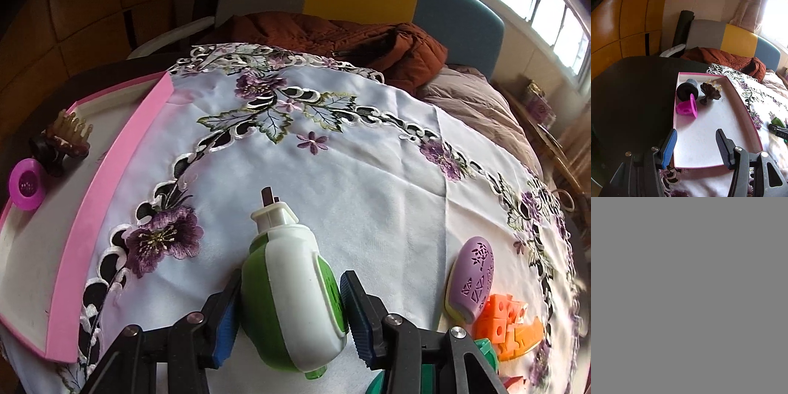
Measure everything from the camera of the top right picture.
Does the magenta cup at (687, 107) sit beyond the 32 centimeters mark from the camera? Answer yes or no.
no
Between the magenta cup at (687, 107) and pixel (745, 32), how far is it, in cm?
106.5 centimeters
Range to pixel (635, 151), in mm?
152 millimeters
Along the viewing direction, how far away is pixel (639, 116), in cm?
22.0 centimeters
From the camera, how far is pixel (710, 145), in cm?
17.7 centimeters
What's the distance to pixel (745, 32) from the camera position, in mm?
684 millimeters
